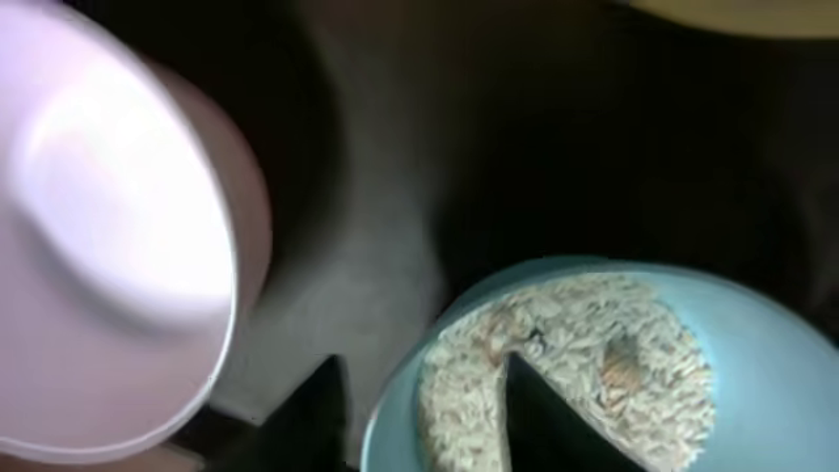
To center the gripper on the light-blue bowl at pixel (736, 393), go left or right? right
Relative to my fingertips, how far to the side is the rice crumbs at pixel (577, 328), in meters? right by 0.051 m
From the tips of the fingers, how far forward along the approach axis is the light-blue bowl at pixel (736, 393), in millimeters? 17 mm
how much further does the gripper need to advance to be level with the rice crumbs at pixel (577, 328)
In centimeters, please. 3.8 cm
